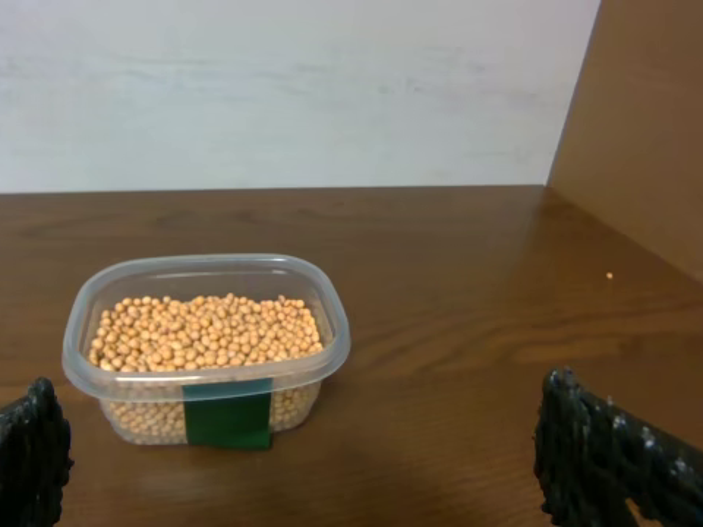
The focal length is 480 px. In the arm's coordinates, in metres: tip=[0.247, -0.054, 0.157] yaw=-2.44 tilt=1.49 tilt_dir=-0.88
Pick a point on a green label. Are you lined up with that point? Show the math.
Green label: pixel (227, 419)
Going straight down, the gripper lands: below the picture
Gap right in the picture: about -0.031 m
Gap up in the picture: about 0.119 m
Picture right, in the arm's axes = (cos(yaw), sin(yaw)) = (cos(-2.44), sin(-2.44)) = (-0.764, -0.645)
Picture up, in the arm's axes = (-sin(yaw), cos(yaw)) = (0.645, -0.764)
Move = gap right * picture right + gap up * picture up = -0.031 * (-0.764, -0.645) + 0.119 * (0.645, -0.764) = (0.100, -0.071) m
New position = tip + move = (0.247, -0.054) + (0.100, -0.071) = (0.347, -0.125) m
Length of the move = sqrt(0.100^2 + (-0.071)^2) = 0.123 m
Lined up (within 0.02 m)? 0.123 >= 0.02, so no
